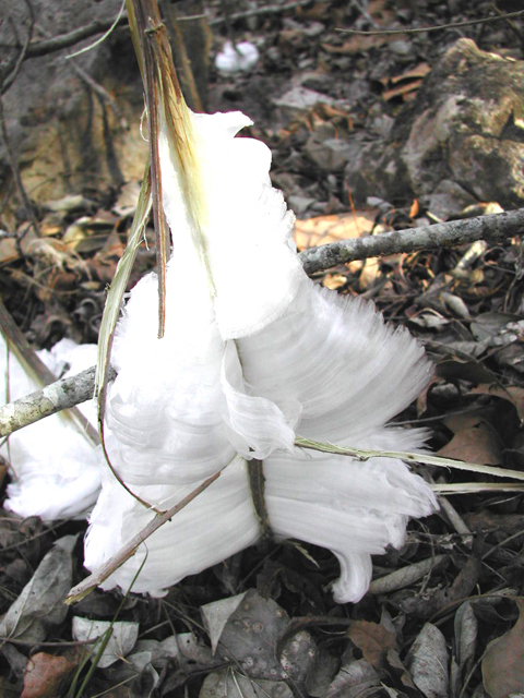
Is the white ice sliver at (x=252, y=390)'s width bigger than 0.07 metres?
yes
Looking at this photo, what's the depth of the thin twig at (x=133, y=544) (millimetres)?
288
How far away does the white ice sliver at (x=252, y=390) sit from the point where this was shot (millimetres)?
292
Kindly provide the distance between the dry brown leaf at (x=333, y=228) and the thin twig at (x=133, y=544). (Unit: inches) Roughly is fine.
10
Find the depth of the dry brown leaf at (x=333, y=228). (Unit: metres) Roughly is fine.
0.50
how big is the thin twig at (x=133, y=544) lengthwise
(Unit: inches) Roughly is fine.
3
